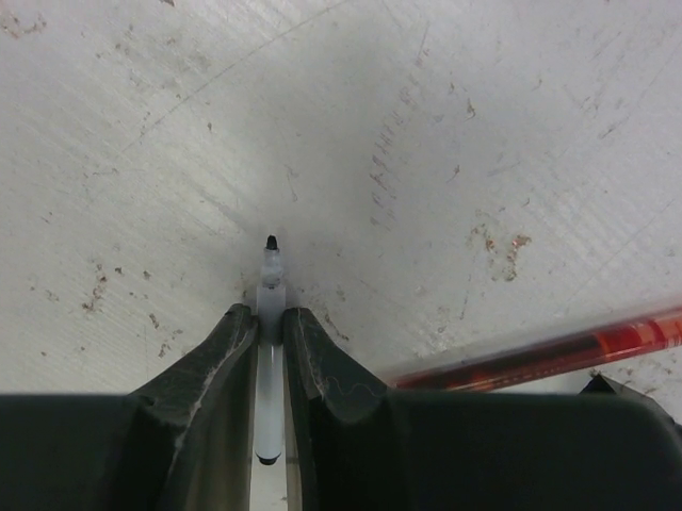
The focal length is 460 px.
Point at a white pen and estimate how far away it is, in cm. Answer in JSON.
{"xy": [271, 290], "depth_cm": 14.7}
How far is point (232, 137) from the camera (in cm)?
13.3
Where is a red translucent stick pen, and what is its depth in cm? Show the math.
Location: (575, 351)
Edge pixels: (561, 338), (569, 371)
Apparent span = √((569 - 561)² + (371 - 338)²) = 34 px
True span ≈ 1.0 cm
Distance from the camera = focal length · true span / apparent span = 460 · 1.0 / 34 = 13.5 cm
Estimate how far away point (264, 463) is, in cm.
17.5
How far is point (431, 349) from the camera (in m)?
0.15
